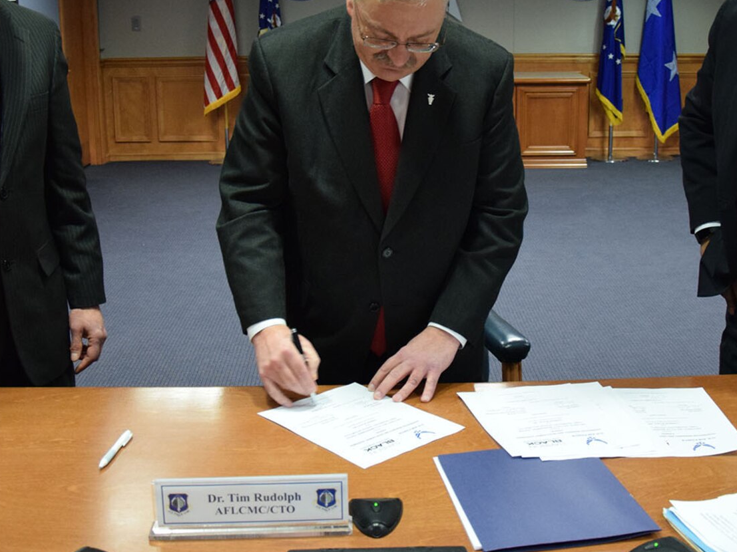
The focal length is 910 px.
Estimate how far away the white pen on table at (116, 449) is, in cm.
135.4
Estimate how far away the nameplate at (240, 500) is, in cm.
112.9
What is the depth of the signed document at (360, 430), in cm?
143.0
